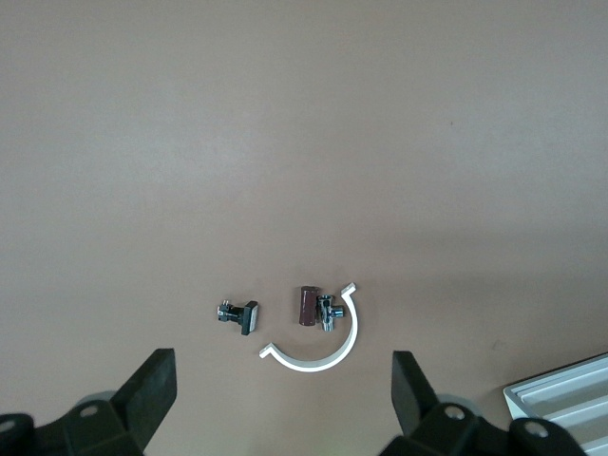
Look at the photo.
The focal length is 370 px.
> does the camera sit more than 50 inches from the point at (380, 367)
nope
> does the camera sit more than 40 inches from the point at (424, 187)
nope
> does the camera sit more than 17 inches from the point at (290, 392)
yep
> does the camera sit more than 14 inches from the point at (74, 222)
yep
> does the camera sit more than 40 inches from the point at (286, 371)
nope
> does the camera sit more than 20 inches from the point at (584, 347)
yep
